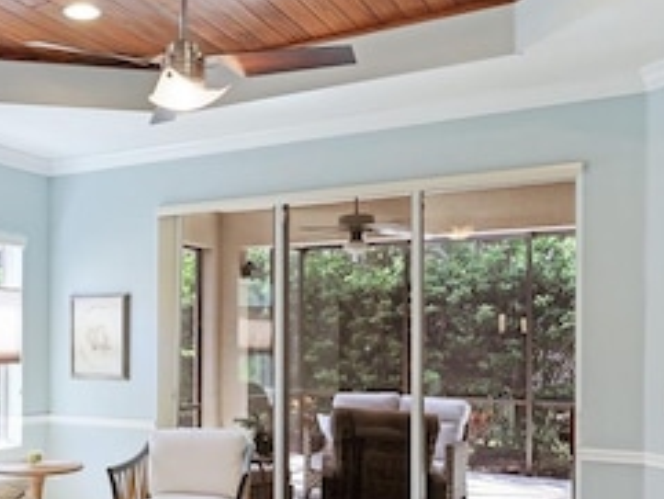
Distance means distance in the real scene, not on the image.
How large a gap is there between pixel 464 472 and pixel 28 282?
336 centimetres

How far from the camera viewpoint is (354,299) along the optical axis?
545 centimetres

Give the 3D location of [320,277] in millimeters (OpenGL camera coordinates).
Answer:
(-98, -192, -5550)

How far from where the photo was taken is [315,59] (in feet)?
15.8

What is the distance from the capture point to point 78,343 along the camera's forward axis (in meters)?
6.06

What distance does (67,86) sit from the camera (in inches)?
188

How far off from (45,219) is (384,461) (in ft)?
10.3

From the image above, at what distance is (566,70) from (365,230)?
145 cm

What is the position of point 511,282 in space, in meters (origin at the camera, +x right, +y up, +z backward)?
(0.99, -0.21, -5.15)

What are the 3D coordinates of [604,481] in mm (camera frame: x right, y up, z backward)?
(1417, -1259, -4746)

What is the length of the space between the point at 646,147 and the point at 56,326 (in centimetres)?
407

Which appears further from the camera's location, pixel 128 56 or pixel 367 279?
pixel 367 279

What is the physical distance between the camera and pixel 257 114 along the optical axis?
17.1 feet

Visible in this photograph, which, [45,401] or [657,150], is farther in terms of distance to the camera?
[45,401]

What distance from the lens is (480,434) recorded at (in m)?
5.11

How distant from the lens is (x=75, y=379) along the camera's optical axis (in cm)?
604

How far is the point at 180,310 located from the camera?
5.95 m

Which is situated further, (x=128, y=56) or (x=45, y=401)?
(x=45, y=401)

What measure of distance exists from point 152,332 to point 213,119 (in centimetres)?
161

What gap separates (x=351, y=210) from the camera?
216 inches

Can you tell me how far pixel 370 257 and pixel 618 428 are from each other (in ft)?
5.58
